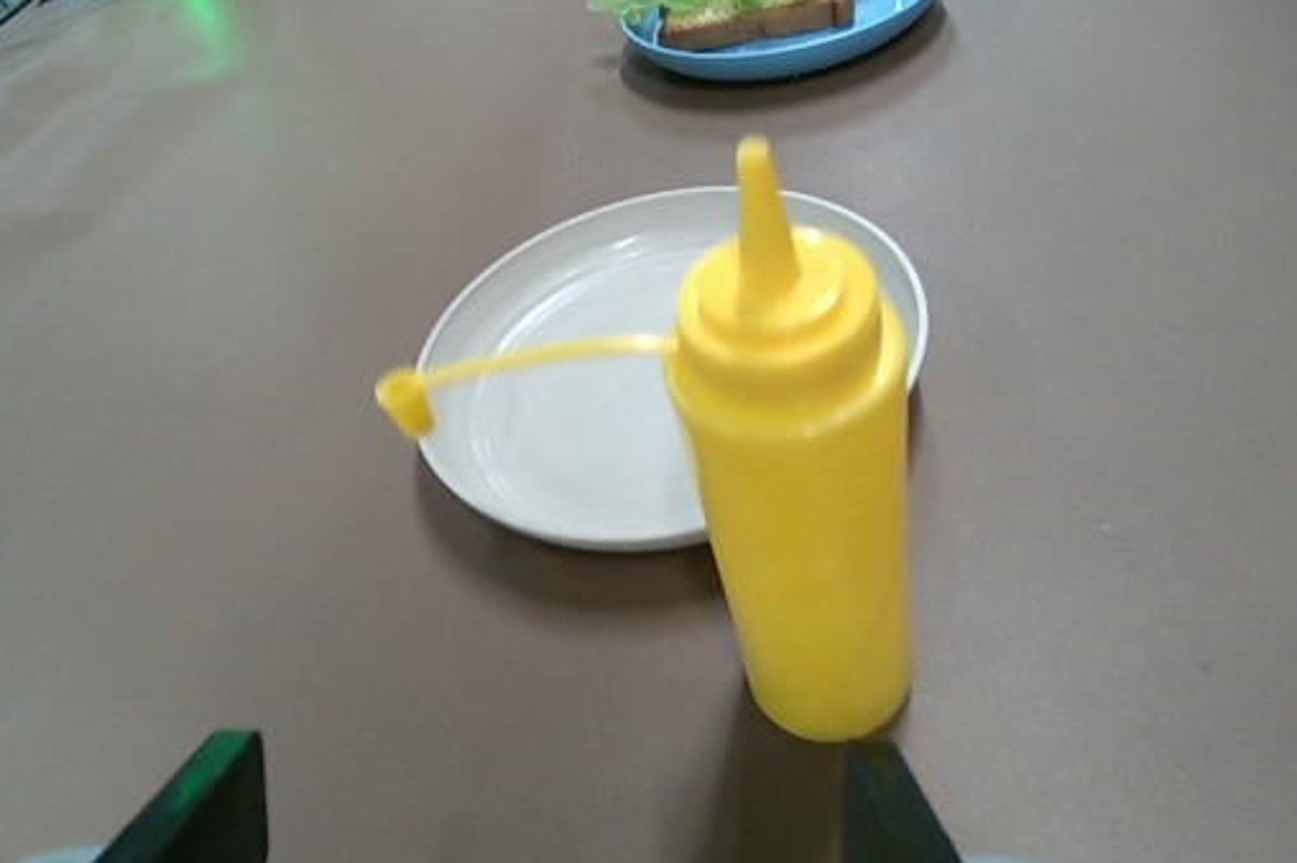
Input: Does the yellow squeeze bottle near [785, 368] stretch wider than 8.8 cm? (Y/N)
Output: N
